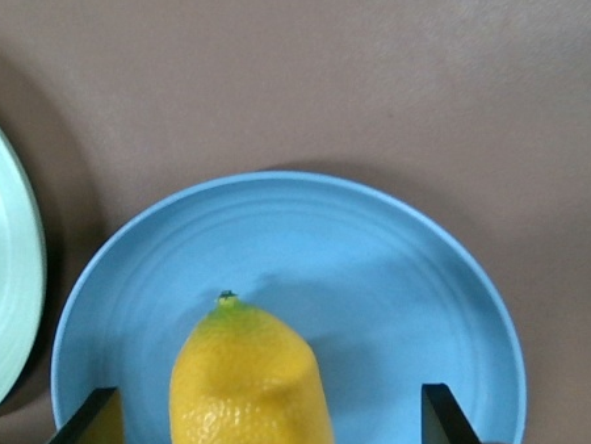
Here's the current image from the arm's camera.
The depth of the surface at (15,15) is 21.3 cm.
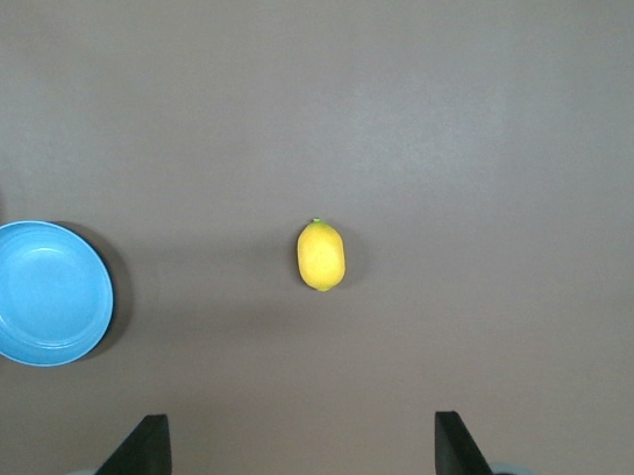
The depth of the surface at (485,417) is 62.9 cm.
